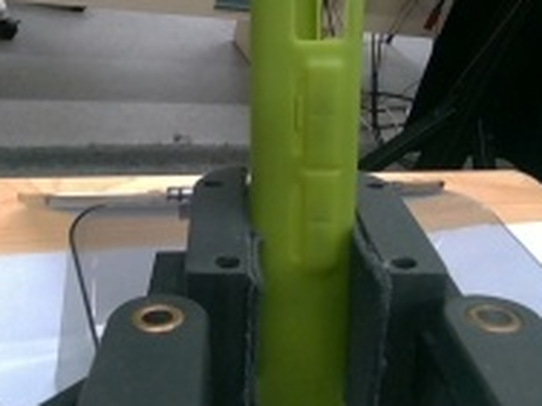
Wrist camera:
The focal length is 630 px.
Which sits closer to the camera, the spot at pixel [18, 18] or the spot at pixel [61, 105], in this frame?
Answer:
The spot at pixel [61, 105].
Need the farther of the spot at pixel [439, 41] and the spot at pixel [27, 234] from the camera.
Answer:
The spot at pixel [439, 41].
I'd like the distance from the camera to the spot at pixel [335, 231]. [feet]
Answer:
0.3 feet.
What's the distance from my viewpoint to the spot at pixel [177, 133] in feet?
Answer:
5.4 feet.
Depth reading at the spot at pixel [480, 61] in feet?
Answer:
4.8 feet.
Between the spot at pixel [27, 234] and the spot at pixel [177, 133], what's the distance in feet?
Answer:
4.1 feet.
